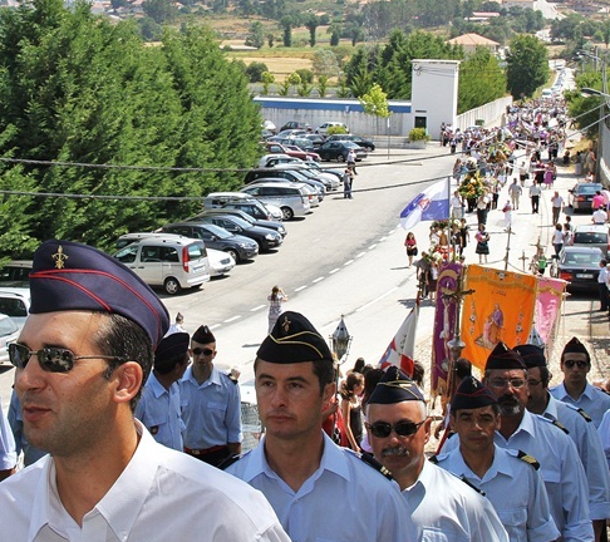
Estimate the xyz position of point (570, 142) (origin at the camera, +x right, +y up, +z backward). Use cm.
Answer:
(1728, 838, -7686)

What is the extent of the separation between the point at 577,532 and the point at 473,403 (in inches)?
45.1

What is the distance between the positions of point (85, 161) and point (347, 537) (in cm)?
3138

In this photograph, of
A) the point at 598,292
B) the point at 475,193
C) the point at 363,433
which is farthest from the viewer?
the point at 598,292

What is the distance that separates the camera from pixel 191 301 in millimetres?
32556

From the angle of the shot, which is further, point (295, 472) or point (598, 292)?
point (598, 292)

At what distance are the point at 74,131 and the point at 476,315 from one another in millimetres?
18235

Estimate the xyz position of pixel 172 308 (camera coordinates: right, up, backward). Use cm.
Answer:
(-353, -99, -3143)

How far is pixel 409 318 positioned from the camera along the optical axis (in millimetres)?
15206

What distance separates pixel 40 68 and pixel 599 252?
16.5 metres

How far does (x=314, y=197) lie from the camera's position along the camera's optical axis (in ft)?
162

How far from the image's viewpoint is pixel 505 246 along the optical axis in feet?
128

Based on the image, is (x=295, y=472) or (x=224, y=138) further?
(x=224, y=138)

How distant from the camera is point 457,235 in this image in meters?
32.0

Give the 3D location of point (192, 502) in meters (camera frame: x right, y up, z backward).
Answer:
(-0.22, -0.46, -2.37)

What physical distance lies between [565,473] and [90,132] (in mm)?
29394

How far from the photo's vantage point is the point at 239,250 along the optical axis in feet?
124

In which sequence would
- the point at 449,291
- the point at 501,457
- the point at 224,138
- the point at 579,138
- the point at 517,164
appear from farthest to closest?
the point at 579,138, the point at 517,164, the point at 224,138, the point at 449,291, the point at 501,457

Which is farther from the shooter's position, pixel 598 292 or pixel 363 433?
pixel 598 292

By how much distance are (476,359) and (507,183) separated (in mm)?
37692

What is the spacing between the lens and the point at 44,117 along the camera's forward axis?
33.3 metres

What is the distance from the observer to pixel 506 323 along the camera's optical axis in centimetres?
1818

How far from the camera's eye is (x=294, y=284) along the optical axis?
114 ft
